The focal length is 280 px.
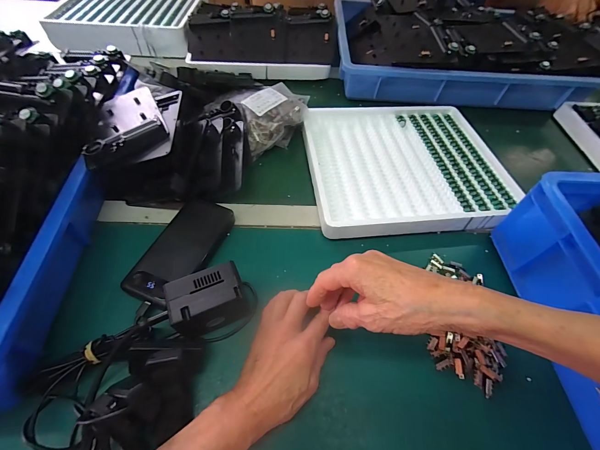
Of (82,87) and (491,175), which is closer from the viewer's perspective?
(82,87)

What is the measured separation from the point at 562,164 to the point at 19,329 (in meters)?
0.936

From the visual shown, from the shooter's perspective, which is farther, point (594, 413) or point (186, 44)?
point (186, 44)

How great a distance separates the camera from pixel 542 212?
1.096 feet

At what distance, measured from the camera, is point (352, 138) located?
533 mm

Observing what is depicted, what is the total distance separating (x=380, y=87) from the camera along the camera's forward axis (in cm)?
59.7

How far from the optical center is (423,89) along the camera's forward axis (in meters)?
0.604

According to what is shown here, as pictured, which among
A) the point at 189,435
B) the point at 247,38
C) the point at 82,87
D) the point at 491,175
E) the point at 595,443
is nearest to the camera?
the point at 189,435

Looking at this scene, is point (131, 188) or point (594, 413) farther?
point (131, 188)

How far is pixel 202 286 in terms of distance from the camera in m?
0.291

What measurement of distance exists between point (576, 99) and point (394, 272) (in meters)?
0.792

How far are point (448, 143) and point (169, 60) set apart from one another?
673 mm

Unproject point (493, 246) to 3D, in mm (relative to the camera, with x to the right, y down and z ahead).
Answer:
(285, 32, 415)

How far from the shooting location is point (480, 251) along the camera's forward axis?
1.383 ft

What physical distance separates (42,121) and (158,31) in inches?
16.96

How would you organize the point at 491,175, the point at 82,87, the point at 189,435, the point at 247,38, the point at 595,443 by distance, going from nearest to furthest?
the point at 189,435 < the point at 595,443 < the point at 82,87 < the point at 491,175 < the point at 247,38

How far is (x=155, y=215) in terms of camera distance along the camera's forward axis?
1.398 feet

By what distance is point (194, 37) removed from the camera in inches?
26.02

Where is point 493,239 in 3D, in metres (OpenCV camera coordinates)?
(0.286, 0.022, 0.418)

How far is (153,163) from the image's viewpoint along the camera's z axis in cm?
36.7

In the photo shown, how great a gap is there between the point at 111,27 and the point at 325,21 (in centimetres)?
49.4

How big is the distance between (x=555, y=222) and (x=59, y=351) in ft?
1.868

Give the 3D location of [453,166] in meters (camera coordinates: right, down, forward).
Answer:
(0.263, -0.100, 0.483)
